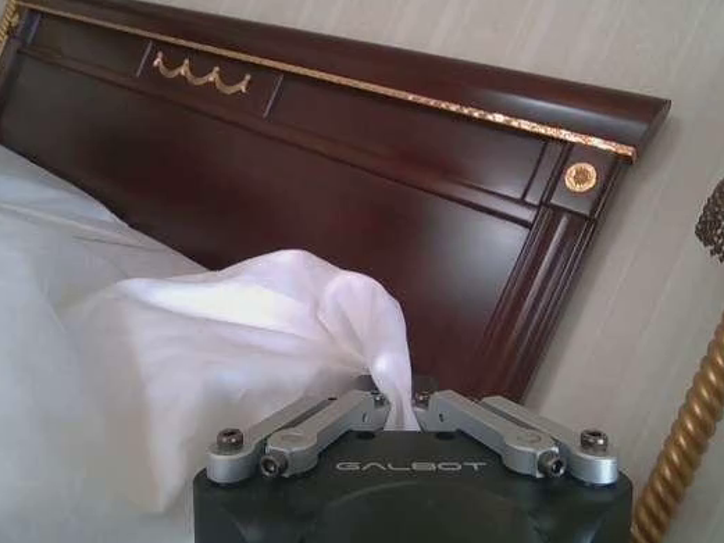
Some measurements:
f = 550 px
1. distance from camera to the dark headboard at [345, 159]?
About 3.4 ft
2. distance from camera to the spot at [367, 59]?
About 3.3 ft
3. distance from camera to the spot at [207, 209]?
About 3.9 ft
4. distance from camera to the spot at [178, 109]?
About 4.2 ft
